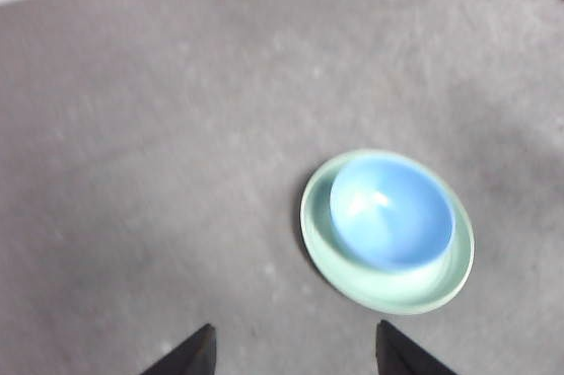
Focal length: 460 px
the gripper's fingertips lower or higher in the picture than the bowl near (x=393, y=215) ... Lower
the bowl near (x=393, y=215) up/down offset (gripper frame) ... Down: 0.105 m
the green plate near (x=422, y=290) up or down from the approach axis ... Down
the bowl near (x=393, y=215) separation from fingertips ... 0.428 m
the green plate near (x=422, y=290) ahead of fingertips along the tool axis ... 0.341 m
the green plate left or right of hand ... Right
